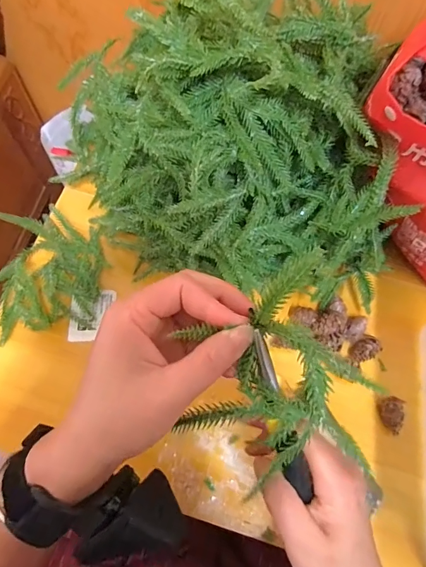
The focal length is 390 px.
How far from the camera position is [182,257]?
38.8cm

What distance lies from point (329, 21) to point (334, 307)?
0.873 ft

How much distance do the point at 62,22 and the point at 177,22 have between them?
0.48m

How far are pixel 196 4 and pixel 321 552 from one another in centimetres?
36.9

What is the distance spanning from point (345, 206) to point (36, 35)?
79.1 centimetres

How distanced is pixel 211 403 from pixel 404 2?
557 millimetres

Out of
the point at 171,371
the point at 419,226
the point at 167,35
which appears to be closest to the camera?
the point at 171,371

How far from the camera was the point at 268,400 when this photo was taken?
21.1 centimetres

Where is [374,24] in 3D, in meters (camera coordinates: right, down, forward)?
(0.217, -0.348, 0.519)

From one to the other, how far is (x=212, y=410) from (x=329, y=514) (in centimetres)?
9.6

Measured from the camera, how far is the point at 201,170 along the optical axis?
309 millimetres

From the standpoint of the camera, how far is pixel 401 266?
45.3 centimetres

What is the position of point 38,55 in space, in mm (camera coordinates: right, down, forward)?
(-370, -486, 820)

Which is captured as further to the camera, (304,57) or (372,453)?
(372,453)

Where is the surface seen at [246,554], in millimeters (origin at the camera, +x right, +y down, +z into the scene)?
(36, 291, 415)

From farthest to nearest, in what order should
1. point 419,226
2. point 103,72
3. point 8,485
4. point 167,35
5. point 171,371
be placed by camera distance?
1. point 103,72
2. point 419,226
3. point 167,35
4. point 8,485
5. point 171,371

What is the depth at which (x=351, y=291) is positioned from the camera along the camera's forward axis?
0.44 metres

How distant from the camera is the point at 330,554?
0.22 metres

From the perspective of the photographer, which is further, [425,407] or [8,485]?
[425,407]

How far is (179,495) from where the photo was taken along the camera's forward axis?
0.37 meters

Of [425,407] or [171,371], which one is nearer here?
[171,371]

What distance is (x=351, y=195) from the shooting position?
33.3 cm

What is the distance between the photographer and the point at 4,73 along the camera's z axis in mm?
725
